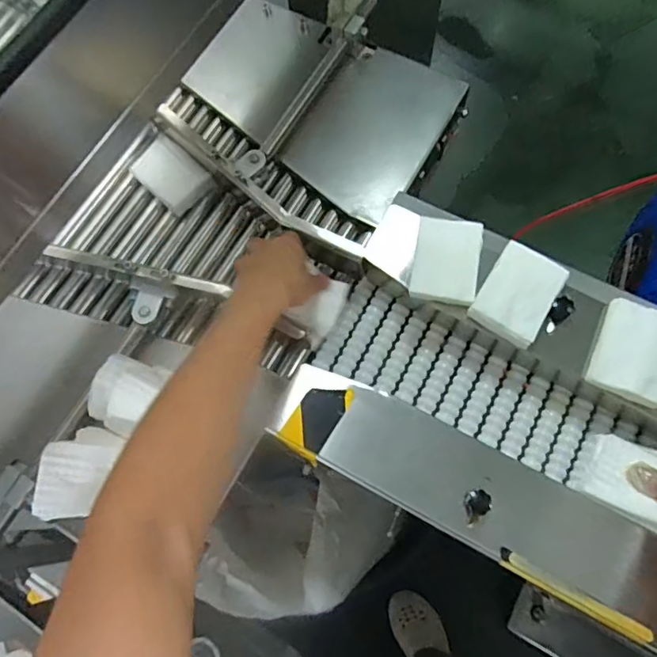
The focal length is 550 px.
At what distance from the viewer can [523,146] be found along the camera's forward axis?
1553 millimetres

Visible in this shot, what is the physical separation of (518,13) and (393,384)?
1.73m

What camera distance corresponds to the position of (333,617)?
123.5 centimetres

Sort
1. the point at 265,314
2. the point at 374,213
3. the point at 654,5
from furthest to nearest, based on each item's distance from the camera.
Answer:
the point at 654,5 > the point at 374,213 > the point at 265,314

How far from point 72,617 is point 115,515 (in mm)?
58

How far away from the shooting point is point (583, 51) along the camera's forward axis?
1.73 m

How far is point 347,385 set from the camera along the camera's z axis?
591mm

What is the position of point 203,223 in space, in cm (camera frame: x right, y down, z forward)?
(-16.7, -14.0, 73.0)

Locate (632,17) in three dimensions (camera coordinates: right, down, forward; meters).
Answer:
(0.907, -0.928, 1.631)

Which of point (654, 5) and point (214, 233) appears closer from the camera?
point (214, 233)

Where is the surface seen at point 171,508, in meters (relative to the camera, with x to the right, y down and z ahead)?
(-0.106, 0.121, 0.368)

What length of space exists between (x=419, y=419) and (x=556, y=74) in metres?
1.70

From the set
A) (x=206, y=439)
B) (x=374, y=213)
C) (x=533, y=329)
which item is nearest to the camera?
(x=206, y=439)

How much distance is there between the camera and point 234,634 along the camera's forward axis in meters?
1.04

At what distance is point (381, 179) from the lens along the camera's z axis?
2.417 ft

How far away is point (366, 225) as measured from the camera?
71.5cm

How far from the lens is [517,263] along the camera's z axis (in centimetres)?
60.8

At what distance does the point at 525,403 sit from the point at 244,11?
657 mm

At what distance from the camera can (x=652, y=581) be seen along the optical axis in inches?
24.25

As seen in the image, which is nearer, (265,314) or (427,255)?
(265,314)

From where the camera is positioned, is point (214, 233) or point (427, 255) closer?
point (427, 255)

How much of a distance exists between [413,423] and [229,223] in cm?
35.7

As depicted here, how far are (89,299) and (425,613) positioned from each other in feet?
3.40
